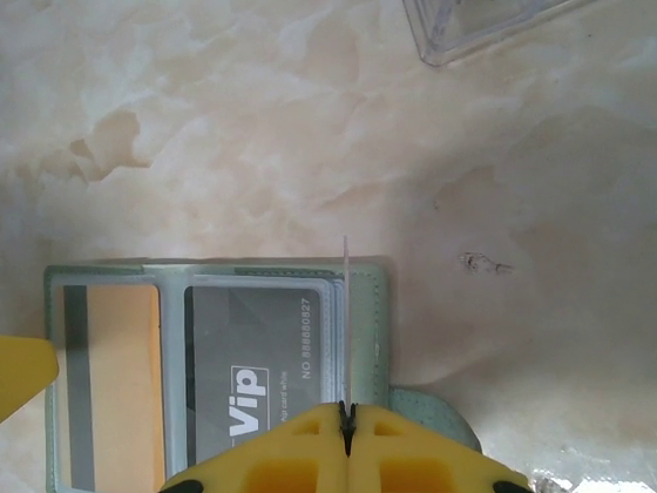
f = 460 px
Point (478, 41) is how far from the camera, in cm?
14.4 cm
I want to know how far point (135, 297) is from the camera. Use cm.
18.4 cm
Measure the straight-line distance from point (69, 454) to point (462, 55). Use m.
0.221 m
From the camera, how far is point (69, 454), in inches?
7.8 in
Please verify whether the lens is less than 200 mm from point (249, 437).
yes
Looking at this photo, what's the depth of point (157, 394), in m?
0.179 m
